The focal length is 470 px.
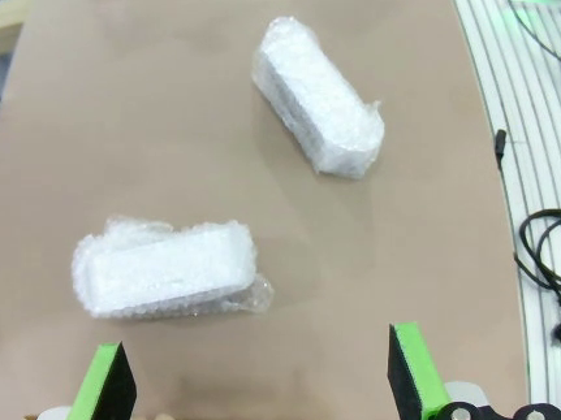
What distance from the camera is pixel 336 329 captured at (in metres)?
0.437

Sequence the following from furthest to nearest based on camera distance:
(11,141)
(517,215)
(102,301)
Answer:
(517,215), (11,141), (102,301)

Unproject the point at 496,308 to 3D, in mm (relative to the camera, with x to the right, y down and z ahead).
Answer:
(221, 100, 442)

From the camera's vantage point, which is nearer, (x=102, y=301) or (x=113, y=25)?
(x=102, y=301)

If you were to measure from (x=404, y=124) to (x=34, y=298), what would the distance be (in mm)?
443

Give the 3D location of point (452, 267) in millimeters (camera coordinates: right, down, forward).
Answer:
(175, 58, 458)

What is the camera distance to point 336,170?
469 mm

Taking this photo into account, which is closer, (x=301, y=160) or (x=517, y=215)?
(x=301, y=160)

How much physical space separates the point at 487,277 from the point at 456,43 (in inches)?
11.77

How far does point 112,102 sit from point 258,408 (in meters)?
0.373

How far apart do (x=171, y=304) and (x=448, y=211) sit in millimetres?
294

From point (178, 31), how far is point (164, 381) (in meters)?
0.410

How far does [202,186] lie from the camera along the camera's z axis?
1.592ft

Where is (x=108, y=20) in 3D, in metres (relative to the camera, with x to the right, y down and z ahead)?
(-0.225, -0.253, 0.564)

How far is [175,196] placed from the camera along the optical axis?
1.579 ft

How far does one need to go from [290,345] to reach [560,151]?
53.3 centimetres

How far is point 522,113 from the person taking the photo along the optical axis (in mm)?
676

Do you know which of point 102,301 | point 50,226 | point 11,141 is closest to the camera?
point 102,301

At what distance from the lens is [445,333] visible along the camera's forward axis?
435 millimetres

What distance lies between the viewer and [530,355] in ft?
1.814

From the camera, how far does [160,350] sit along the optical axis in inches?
16.87

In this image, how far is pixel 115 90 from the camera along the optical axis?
526mm

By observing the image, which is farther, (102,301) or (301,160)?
(301,160)
